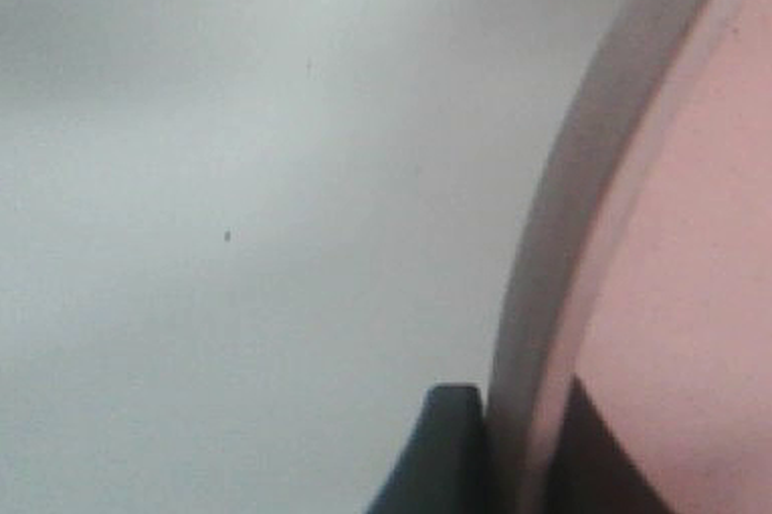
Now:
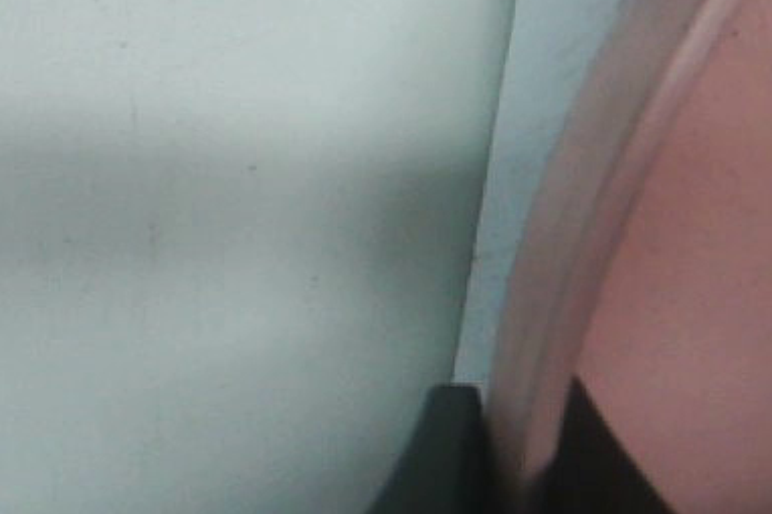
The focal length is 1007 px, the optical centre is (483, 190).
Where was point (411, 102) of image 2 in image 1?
out of view
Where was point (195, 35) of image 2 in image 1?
out of view
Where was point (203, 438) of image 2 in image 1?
out of view
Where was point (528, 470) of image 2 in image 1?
on the gripper
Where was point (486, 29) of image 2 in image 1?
out of view
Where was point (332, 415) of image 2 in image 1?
out of view
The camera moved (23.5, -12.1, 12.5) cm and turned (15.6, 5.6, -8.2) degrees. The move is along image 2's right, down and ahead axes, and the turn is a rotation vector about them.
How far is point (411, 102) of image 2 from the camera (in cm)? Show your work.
In image 1: out of view, so can't triangulate
Depth: about 17.7 cm
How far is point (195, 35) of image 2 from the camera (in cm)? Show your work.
In image 1: out of view, so can't triangulate
Depth: about 15.6 cm
